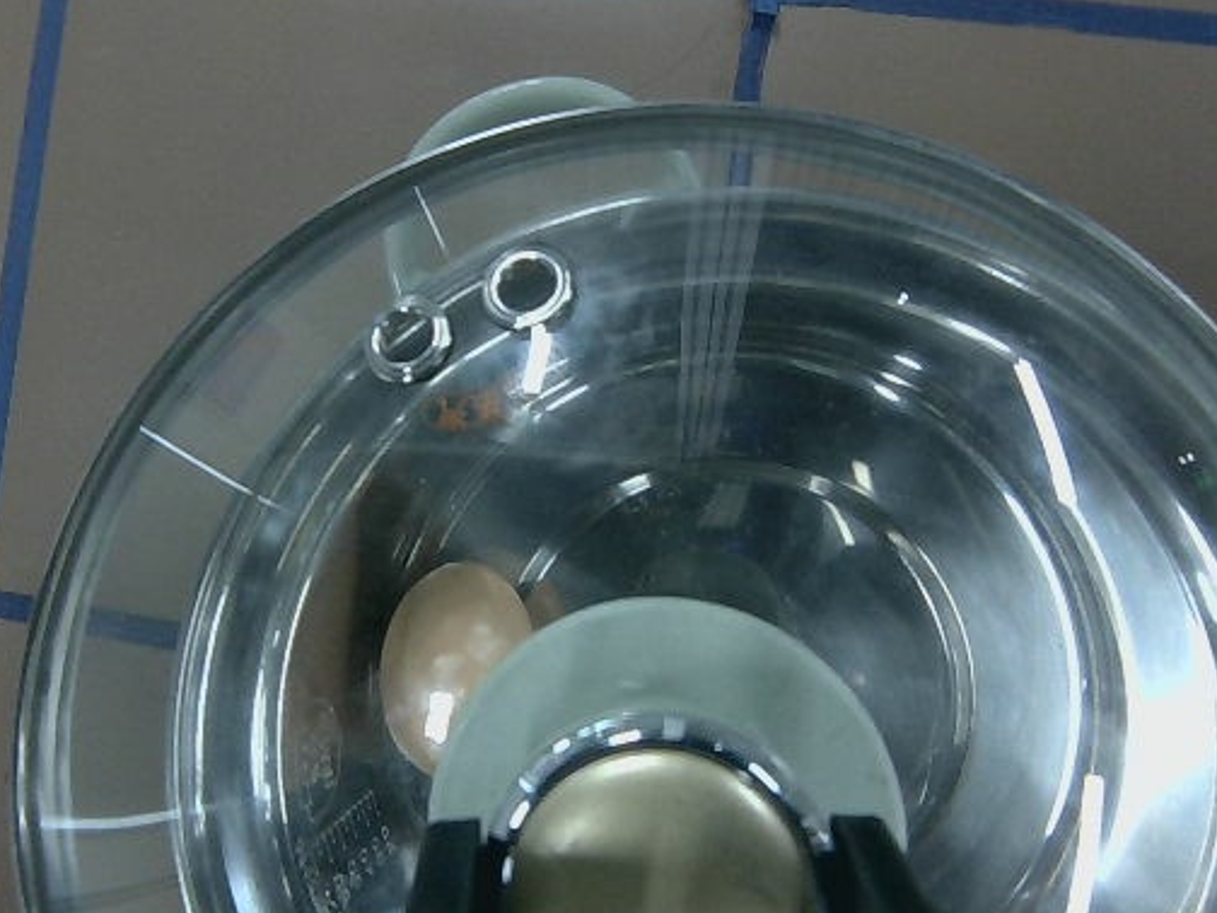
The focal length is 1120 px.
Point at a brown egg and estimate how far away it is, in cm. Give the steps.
Pixel: (459, 619)
Edge pixels: (388, 725), (496, 573)
Apparent size = sqrt((496 - 388)^2 + (725 - 573)^2) = 186 px
Actual size: about 4.8 cm
Distance = focal length * actual size / apparent size = 1120 * 4.8 / 186 = 28.9 cm
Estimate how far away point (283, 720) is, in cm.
25.5
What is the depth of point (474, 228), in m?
0.225
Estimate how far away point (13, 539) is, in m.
0.390
